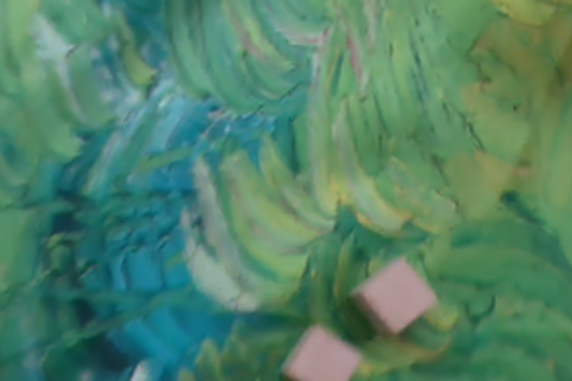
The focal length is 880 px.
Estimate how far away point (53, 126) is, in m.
0.316
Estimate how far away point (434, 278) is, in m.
0.329
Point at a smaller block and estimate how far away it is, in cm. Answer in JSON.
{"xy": [323, 362], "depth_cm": 30.6}
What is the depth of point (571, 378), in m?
0.335
